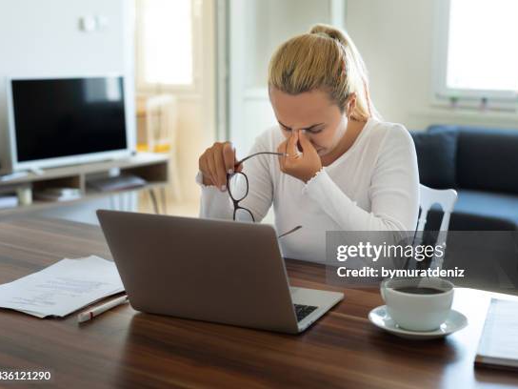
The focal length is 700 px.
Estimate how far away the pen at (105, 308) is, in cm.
125.0
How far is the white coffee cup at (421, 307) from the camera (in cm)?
109.1
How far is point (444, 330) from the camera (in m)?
1.122
